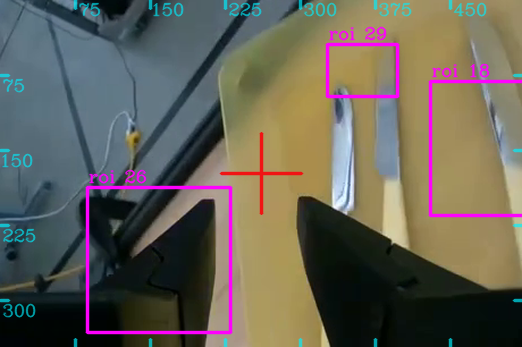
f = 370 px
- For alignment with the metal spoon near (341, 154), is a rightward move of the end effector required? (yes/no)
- Yes.
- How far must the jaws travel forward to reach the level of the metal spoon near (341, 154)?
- 162 mm.
